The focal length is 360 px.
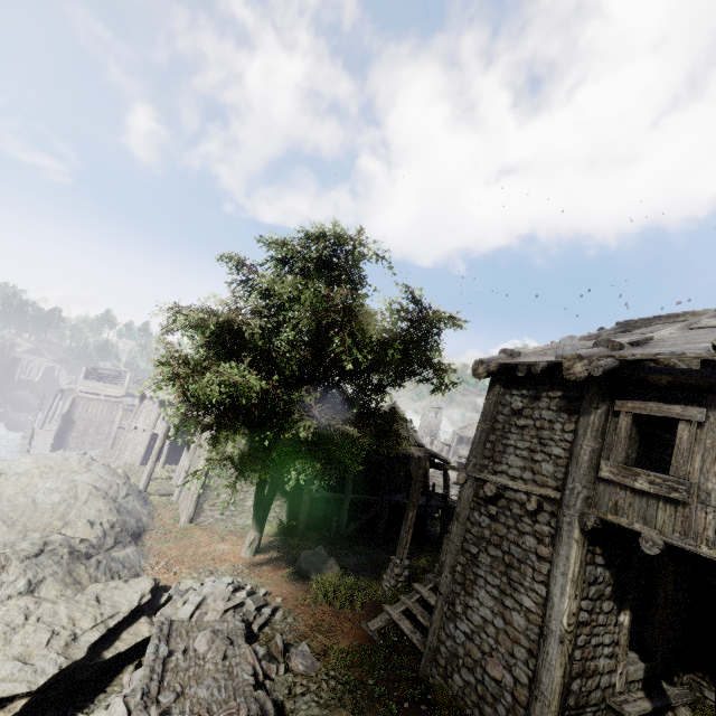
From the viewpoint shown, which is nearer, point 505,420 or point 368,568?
point 505,420

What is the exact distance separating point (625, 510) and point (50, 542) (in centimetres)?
1456

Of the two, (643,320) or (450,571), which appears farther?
(643,320)

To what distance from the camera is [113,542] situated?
12992 millimetres

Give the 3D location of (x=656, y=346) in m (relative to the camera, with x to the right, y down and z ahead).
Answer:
(5.94, -0.23, 7.13)

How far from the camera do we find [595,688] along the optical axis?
6543 mm

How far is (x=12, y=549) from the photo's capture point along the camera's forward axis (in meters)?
9.28

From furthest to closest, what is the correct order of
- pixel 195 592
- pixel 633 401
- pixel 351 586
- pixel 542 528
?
pixel 351 586 > pixel 195 592 > pixel 542 528 > pixel 633 401

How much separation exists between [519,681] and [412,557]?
11.7 m

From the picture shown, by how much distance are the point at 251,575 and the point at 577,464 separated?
11797mm

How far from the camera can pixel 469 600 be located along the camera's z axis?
8039 millimetres

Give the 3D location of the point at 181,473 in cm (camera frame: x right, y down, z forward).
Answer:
(-1091, 717, 2216)

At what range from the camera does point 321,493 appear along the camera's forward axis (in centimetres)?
1862

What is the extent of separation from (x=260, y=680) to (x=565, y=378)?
910cm

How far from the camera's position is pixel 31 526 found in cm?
1277

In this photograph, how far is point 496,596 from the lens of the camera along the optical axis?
297 inches

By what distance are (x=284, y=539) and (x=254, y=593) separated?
20.1ft

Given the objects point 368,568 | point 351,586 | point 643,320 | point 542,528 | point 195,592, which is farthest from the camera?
point 368,568

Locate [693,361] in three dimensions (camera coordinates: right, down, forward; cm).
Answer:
(1291, 15, 1380)

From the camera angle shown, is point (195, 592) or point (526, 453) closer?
point (526, 453)

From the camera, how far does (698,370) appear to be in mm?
6047

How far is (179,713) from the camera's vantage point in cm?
609

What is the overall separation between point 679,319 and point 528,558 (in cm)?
850
